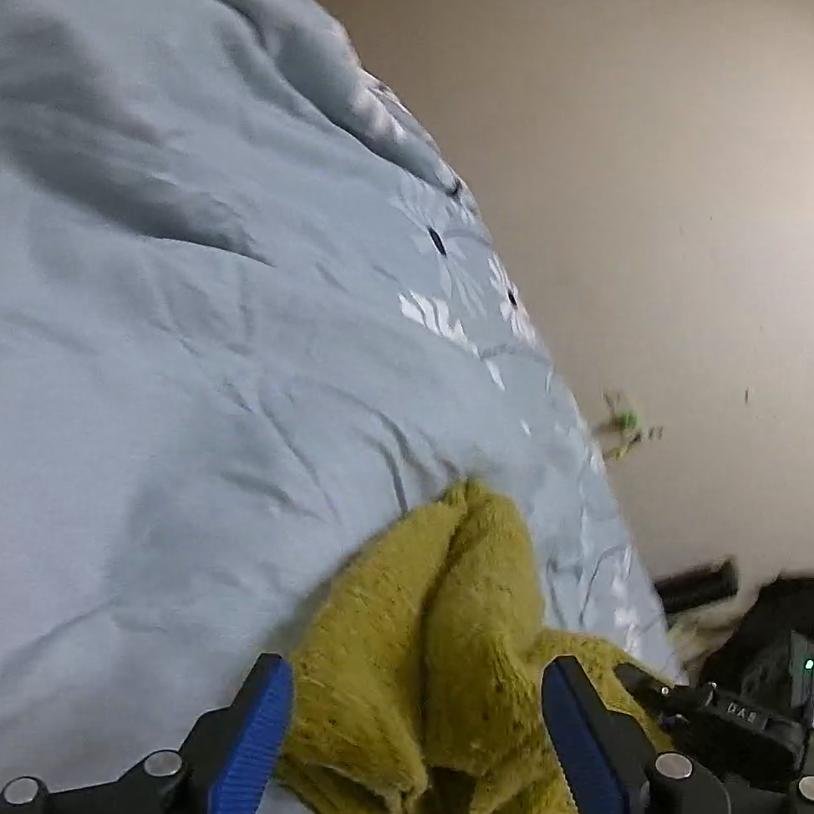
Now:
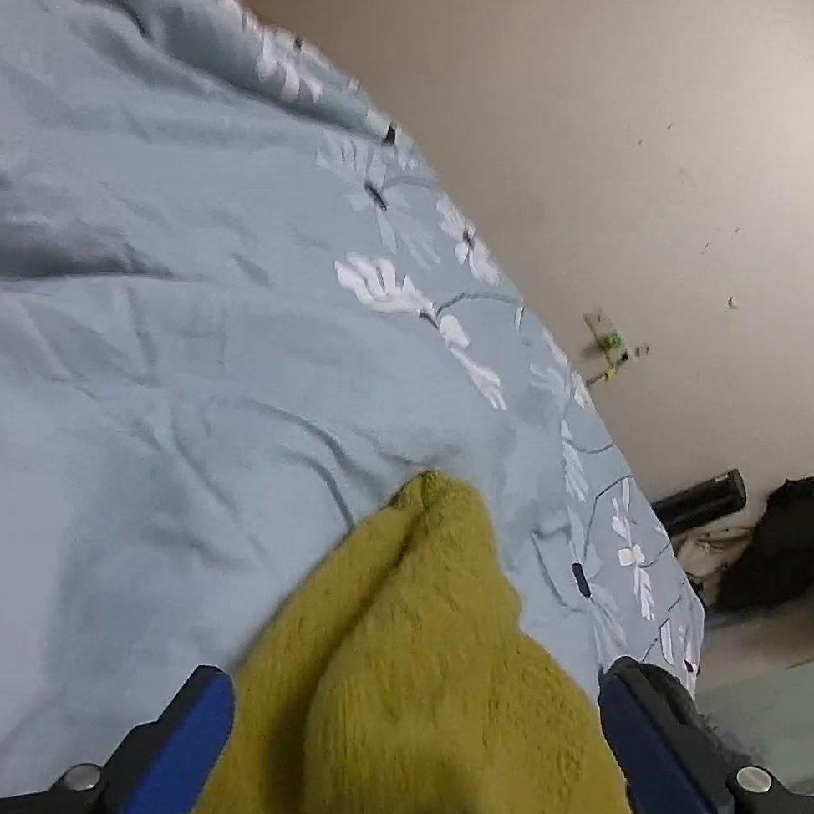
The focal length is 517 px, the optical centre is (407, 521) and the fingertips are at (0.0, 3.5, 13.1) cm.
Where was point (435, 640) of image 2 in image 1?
[493, 620]
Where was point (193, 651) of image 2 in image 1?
[264, 583]
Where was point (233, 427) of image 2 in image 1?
[316, 404]
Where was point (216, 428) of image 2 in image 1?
[299, 401]
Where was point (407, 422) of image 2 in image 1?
[461, 435]
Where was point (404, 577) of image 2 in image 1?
[470, 555]
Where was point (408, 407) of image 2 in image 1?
[462, 423]
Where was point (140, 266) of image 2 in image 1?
[247, 249]
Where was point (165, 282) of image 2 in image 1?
[269, 268]
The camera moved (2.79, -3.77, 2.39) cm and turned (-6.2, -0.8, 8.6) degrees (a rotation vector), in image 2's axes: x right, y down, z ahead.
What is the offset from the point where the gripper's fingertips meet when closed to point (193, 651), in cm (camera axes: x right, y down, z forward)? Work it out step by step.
In image 1: (264, 583)
Lens distortion: too large to triangulate
Depth by eye ≈ 17.3 cm
Right of the camera ≈ -7.8 cm
Down from the camera ≈ 4.7 cm
From the fingertips = (right, down, depth) - fingertips = (-7.8, 4.7, 17.3) - (0.0, 3.5, 13.1) = (-7.8, 1.2, 4.2) cm
Would closing now pinch that exact spot? no
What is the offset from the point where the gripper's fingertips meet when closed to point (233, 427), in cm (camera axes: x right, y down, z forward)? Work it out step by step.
In image 1: (316, 404)
Lens distortion: small
Corrected for the turn = (316, 404) rotated by (6.2, 0.8, -8.6) degrees = (300, 359)
Parallax in y = 359 - 427 = -68 px
Pixels from centre = 359 - 521 = -162 px
Depth = (focal length * move down - pixels from centre * move ahead) / parallax = (517 * (-3.77) - (-162) * 2.39) / (-68) = (-1949.09 - (-387.18)) / (-68) = -1561.91 / (-68) = 23.0 cm
Right of the camera ≈ -8.1 cm
Down from the camera ≈ -4.4 cm
From the fingertips = (right, down, depth) - fingertips = (-8.1, -4.4, 23.0) - (0.0, 3.5, 13.1) = (-8.1, -7.9, 9.9) cm
Would closing now pinch that exact spot? no
